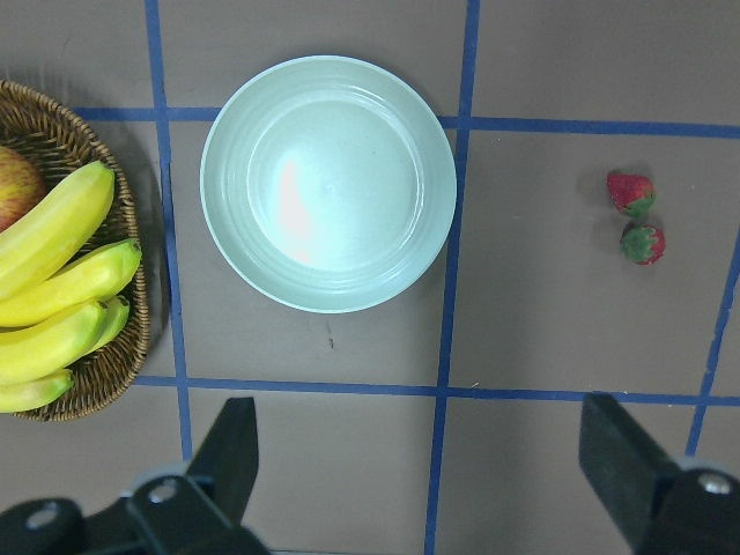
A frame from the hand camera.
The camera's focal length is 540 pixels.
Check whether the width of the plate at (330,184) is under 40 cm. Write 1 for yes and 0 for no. 1
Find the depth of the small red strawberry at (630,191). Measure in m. Estimated at 0.410 m.
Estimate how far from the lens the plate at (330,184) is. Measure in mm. Its depth is about 433 mm.
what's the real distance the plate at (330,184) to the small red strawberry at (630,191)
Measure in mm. That's roughly 231 mm.
